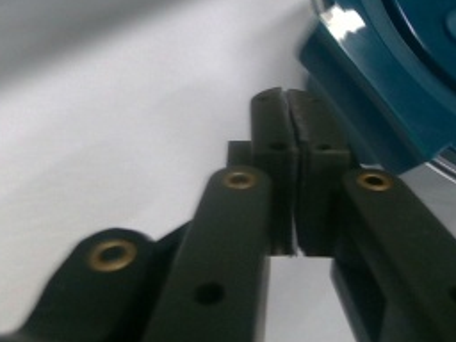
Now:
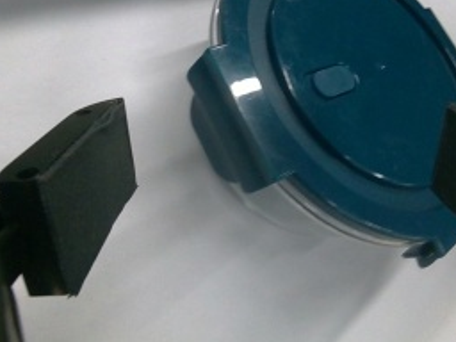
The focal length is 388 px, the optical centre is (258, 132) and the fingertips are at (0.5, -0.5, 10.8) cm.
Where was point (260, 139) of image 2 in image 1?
[401, 112]
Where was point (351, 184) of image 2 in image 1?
out of view
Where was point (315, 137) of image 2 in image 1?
out of view
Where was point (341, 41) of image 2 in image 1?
out of view
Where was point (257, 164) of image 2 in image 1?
[402, 142]
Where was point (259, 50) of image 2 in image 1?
[374, 6]
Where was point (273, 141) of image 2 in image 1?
[417, 112]
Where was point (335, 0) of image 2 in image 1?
out of view
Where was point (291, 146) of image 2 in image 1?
[440, 115]
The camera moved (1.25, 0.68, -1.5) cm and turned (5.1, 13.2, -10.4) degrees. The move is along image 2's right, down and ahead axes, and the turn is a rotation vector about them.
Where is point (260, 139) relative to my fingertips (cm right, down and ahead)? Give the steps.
Match in image 1: (401, 112)
Lens distortion: small
With the camera's turn undone = (401, 112) rotated by (-5.1, -13.2, 10.4) degrees = (305, 164)
Disparity in x = 305 - 260 = 45 px
Pixels from centre = 305 - 258 = 47 px
Depth = (focal length · move right - pixels from centre · move ahead) / disparity = (388 · 1.25 - 47 · (-1.5)) / 45 = (485 - (-70.5)) / 45 = 555.5 / 45 = 12.3 cm
Right of the camera = (x - centre x) · depth / focal length = (260 - 258) · 12.3 / 388 = 0.1 cm
Down from the camera = (y - centre y) · depth / focal length = (139 - 132) · 12.3 / 388 = 0.2 cm
Offset = (right, down, depth) - fingertips = (0.1, 0.2, 12.3) - (0.5, -0.5, 10.8) = (-0.4, 0.7, 1.5) cm
If I closed now, would that point be between the fingertips? maybe
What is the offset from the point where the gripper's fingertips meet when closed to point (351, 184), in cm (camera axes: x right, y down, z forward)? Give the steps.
Match in image 1: out of view, so can't triangulate
Depth ≈ 13.6 cm
Right of the camera = (x - centre x) · depth / focal length = (351 - 258) · 13.6 / 388 = 3.3 cm
Down from the camera = (y - centre y) · depth / focal length = (184 - 132) · 13.6 / 388 = 1.8 cm
Offset = (right, down, depth) - fingertips = (3.3, 1.8, 13.6) - (0.5, -0.5, 10.8) = (2.8, 2.3, 2.8) cm
If I closed now, would that point be between the fingertips? no
